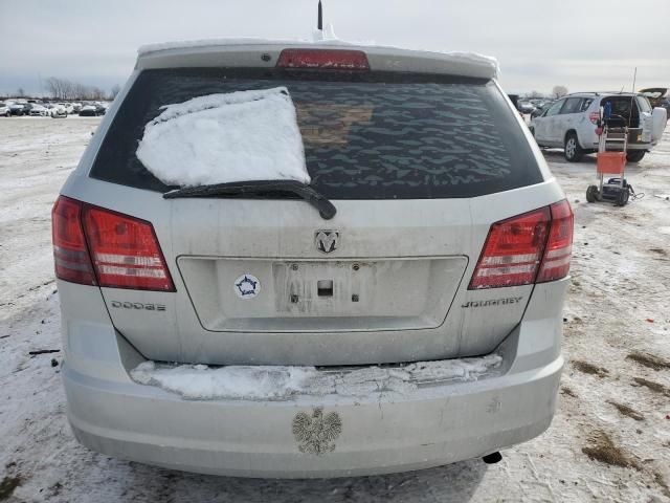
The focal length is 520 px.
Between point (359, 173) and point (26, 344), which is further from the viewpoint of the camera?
point (26, 344)

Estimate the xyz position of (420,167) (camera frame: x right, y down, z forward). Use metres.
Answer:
(0.31, -0.31, 1.88)

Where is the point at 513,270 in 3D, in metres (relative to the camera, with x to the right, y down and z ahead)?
(0.66, 0.07, 1.91)

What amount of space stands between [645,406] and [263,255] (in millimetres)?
2564

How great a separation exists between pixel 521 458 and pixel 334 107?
6.24 ft

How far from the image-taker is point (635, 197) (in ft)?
32.0

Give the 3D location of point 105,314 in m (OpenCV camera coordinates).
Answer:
(-0.82, 0.22, 1.84)

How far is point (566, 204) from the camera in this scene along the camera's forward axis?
6.71 feet

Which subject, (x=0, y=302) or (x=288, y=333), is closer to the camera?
(x=288, y=333)

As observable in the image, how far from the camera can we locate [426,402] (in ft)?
5.80

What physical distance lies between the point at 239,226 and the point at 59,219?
0.70 m

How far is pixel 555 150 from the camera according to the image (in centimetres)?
2083

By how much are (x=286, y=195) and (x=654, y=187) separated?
11664mm

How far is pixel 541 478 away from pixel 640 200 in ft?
28.6

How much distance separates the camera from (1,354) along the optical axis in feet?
11.6

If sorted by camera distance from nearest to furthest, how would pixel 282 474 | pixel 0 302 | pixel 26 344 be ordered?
pixel 282 474
pixel 26 344
pixel 0 302

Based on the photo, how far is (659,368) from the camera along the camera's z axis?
346 cm

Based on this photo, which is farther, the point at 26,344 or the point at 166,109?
the point at 26,344

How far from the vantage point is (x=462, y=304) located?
6.17 feet

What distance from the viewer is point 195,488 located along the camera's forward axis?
2293mm

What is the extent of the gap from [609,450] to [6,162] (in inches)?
640

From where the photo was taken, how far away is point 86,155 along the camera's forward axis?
199 cm

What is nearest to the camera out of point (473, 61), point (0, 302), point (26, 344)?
point (473, 61)
